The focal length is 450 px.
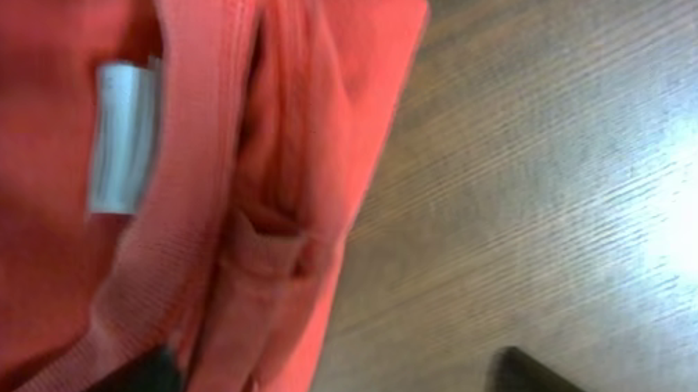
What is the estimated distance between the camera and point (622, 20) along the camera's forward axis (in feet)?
0.461

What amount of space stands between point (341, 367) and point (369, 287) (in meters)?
0.038

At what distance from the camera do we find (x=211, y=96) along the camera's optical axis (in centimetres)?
9.5

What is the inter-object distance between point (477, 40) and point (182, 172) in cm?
10.1

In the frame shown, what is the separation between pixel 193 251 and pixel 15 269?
0.049 meters

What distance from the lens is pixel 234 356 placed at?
10.7cm

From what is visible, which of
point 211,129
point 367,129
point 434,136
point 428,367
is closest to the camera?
point 211,129

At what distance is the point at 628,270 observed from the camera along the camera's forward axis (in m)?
0.162

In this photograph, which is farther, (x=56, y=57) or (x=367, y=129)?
(x=367, y=129)

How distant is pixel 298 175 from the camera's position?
110mm

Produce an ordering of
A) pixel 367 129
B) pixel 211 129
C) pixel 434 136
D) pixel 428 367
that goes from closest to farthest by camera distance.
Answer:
pixel 211 129 → pixel 367 129 → pixel 434 136 → pixel 428 367

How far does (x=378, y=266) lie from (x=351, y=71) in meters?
0.077

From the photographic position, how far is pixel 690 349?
0.169 metres

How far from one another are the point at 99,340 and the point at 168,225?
0.110 ft

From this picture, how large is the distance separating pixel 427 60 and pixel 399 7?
30mm

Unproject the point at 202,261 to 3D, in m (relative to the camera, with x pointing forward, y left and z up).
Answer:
(0.100, 0.033, -0.015)

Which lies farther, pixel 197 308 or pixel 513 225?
pixel 513 225

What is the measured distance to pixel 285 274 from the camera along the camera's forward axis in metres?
0.107

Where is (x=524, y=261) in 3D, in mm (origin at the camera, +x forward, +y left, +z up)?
(163, -63, -23)

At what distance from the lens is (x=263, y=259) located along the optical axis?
0.335 ft

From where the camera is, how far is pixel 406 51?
12.7cm

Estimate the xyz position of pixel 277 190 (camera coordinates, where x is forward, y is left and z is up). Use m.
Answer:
(0.112, 0.018, 0.001)
